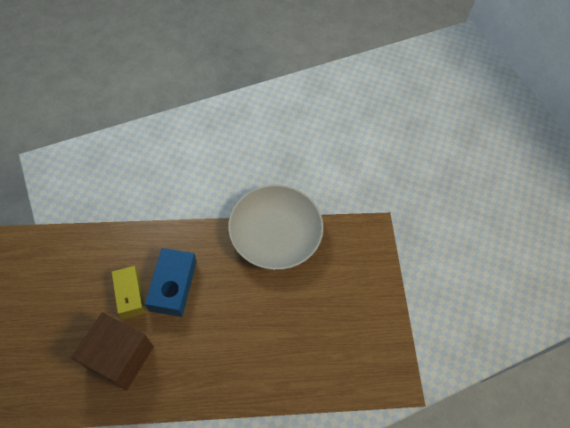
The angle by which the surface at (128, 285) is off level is 0 deg.
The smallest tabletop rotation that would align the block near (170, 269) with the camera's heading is 4 deg.
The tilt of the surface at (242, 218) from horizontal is 39 deg.
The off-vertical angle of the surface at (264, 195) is 44 deg.
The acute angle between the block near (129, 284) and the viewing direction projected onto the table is 21 deg.
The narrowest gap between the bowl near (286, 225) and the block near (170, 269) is 0.06 m.
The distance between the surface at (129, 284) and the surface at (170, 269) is 0.06 m.
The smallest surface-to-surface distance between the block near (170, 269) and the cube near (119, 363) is 0.04 m.
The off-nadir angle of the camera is 28 deg.
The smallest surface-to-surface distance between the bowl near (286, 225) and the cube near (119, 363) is 0.17 m.
